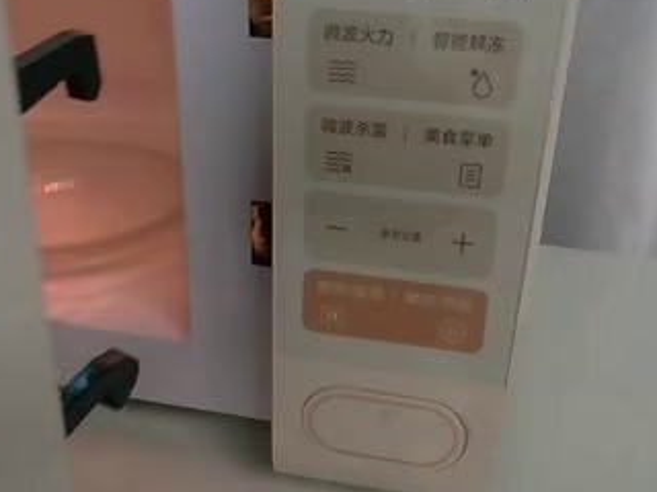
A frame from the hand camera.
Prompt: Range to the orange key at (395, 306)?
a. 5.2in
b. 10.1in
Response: b

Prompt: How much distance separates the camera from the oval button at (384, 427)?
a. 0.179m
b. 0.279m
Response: b

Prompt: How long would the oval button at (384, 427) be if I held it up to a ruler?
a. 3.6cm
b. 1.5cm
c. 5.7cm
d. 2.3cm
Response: c

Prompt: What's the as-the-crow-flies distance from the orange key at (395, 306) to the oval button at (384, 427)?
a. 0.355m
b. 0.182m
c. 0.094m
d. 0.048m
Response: d

